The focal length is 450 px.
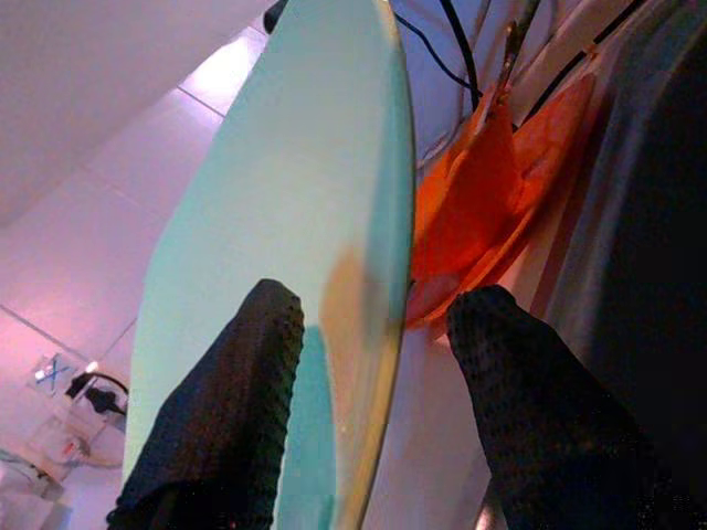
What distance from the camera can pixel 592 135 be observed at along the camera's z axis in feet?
0.913

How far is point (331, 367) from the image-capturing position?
0.343 ft

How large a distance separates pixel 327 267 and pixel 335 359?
0.027 metres

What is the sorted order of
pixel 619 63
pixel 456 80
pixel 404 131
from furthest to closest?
pixel 456 80 → pixel 619 63 → pixel 404 131

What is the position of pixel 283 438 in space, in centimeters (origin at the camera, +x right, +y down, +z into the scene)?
(-1.2, 3.1, 7.4)

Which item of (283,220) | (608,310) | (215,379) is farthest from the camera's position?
(608,310)

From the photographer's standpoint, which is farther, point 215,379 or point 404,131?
point 404,131

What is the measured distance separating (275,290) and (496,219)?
254 millimetres

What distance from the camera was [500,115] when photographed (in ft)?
0.939

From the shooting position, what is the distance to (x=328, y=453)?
96 mm

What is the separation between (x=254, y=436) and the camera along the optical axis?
63 mm

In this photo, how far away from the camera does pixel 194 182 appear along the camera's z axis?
0.801ft

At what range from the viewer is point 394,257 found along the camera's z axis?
91 mm

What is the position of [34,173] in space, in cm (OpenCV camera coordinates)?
(-61.9, -16.5, 85.7)

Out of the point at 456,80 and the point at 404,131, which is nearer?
the point at 404,131

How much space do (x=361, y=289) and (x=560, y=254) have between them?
16.8cm

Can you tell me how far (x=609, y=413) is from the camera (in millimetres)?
63

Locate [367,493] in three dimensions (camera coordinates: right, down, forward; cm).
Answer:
(0.3, 4.4, 8.3)

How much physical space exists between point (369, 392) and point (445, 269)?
0.245m

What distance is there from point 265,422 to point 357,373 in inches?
1.24

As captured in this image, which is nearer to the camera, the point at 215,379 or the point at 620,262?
the point at 215,379

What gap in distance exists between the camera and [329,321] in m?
0.112

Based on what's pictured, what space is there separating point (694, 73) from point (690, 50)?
13mm
